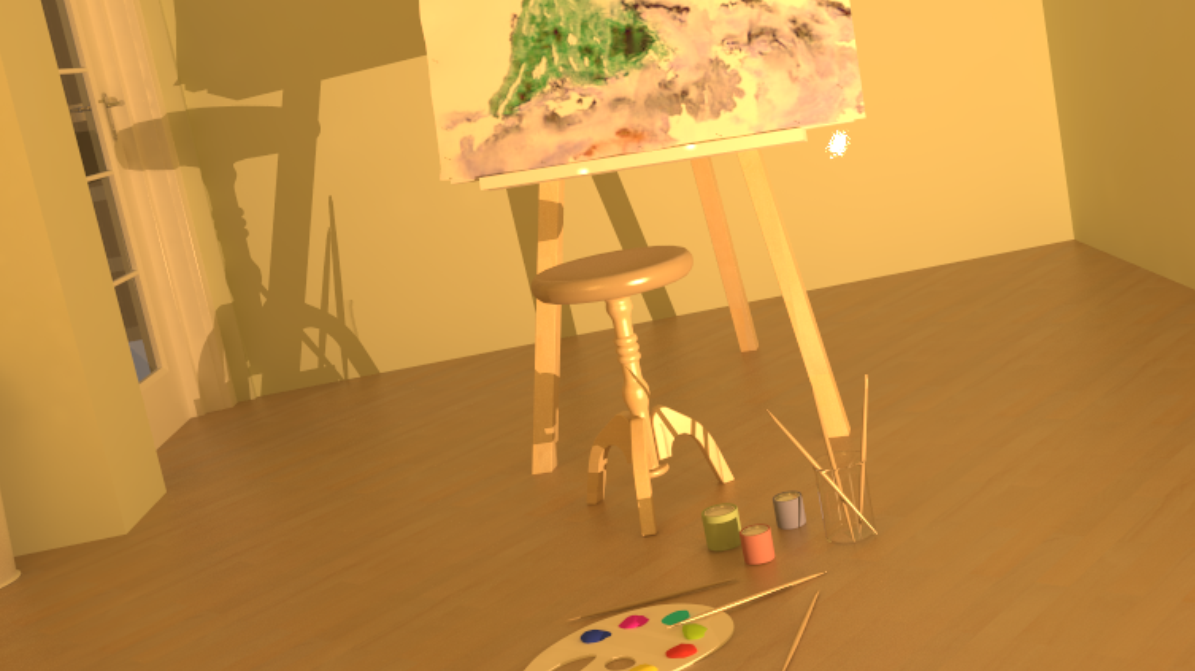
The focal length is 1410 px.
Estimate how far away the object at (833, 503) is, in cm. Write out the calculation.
Opposite edges: (842, 455), (858, 542)
True span ~ 17.2 cm
Apparent span = sqrt((858 - 842)**2 + (542 - 455)**2) = 88 px
Distance = focal length * true span / apparent span = 1410 * 17.2 / 88 = 275.6 cm
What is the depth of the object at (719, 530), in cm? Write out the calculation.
Opposite edges: (721, 503), (721, 551)
True span ~ 9.5 cm
Apparent span = 551 - 503 = 48 px
Distance = focal length * true span / apparent span = 1410 * 9.5 / 48 = 279.1 cm
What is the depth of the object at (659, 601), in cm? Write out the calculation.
Opposite edges: (567, 622), (737, 579)
True span ~ 32.1 cm
Apparent span = sqrt((737 - 567)**2 + (622 - 579)**2) = 175 px
Distance = focal length * true span / apparent span = 1410 * 32.1 / 175 = 258.6 cm
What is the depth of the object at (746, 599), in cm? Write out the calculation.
Opposite edges: (674, 623), (824, 573)
True span ~ 28.2 cm
Apparent span = sqrt((824 - 674)**2 + (623 - 573)**2) = 158 px
Distance = focal length * true span / apparent span = 1410 * 28.2 / 158 = 251.7 cm
